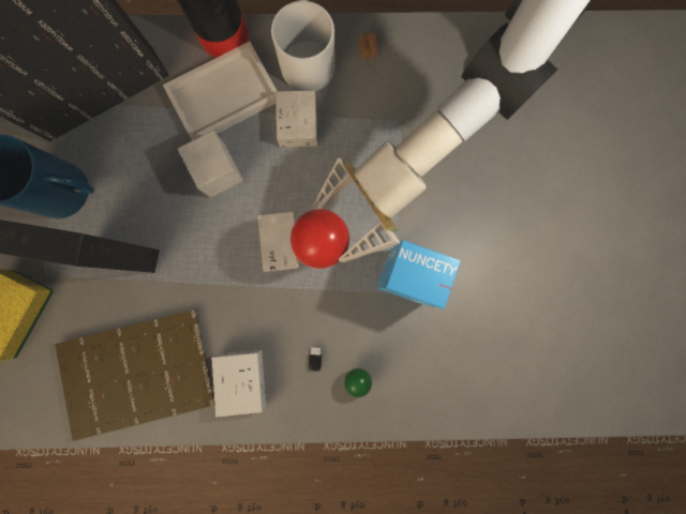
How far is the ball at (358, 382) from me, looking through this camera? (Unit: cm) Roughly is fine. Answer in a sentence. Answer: The camera sees the ball at (358, 382) at a depth of 52 cm.
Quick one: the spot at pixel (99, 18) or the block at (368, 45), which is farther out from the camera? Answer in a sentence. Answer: Between the block at (368, 45) and the spot at pixel (99, 18), the one lying at greater depth is the block at (368, 45).
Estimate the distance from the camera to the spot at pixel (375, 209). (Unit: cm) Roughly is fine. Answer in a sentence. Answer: The spot at pixel (375, 209) lies at roughly 43 cm from the camera.
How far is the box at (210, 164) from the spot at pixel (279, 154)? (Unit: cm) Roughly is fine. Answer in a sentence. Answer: A string stretched from the box at (210, 164) to the spot at pixel (279, 154) would measure 11 cm.
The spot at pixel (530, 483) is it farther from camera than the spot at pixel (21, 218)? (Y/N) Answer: Y
